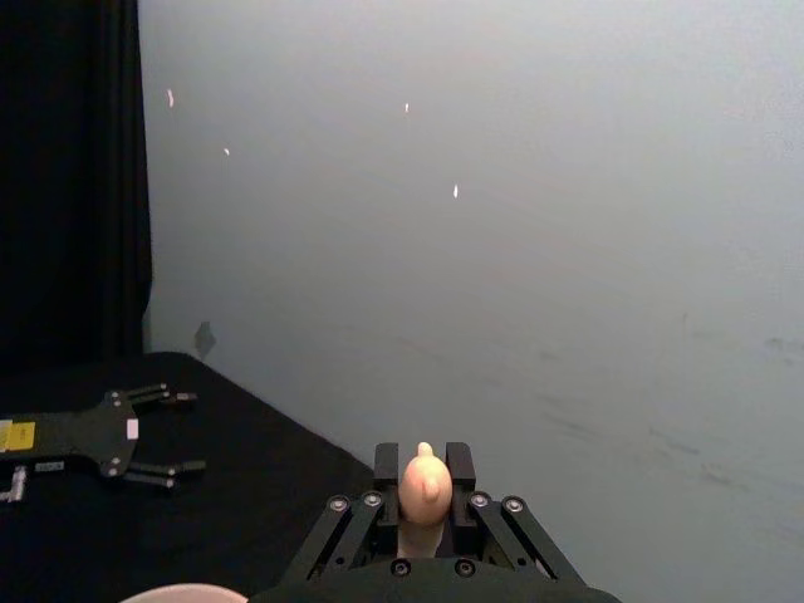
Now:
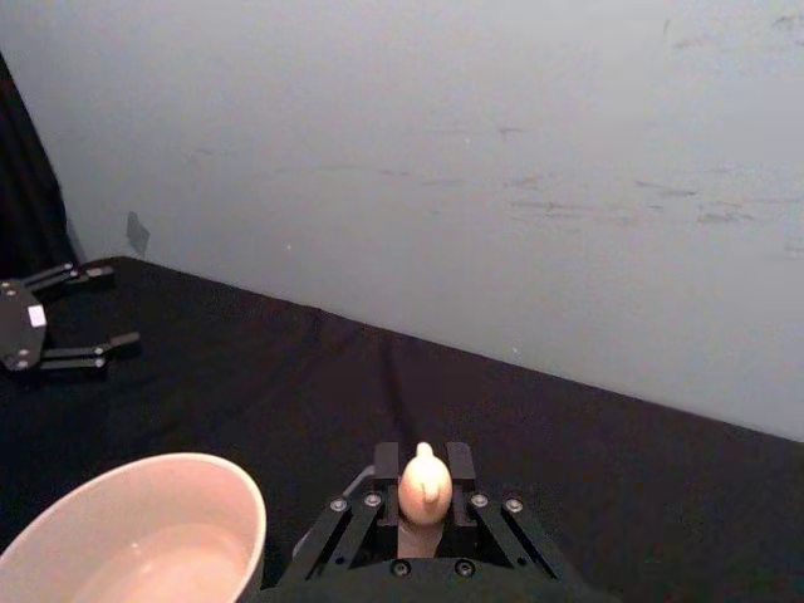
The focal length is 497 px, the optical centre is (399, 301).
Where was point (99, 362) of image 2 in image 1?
[170, 483]
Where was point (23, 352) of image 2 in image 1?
[115, 460]
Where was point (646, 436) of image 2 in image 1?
out of view
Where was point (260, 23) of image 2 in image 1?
[361, 215]
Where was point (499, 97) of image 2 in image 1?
[543, 327]
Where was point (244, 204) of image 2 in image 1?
[307, 344]
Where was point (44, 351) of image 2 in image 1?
[131, 462]
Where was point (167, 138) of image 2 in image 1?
[258, 273]
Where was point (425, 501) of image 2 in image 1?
moved
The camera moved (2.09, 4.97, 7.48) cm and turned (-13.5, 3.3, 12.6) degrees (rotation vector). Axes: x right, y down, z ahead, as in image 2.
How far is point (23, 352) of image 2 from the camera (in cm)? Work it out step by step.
Match in image 1: (115, 460)
Lens distortion: small
With the camera's turn undone = (115, 460) rotated by (13.5, -3.3, -12.6) degrees = (123, 400)
Parallax in x = 123 - 23 = 100 px
Pixels from centre = 123 - 399 = -276 px
Depth = (focal length * move right - pixels from centre * move ahead) / parallax = (497 * 2.09 - (-276) * 7.48) / 100 = (1038.73 - (-2064.48)) / 100 = 3103.21 / 100 = 31.0 cm
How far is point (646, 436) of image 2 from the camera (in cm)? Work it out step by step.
Match in image 1: out of view, so can't triangulate
Estimated depth ~ 38.3 cm
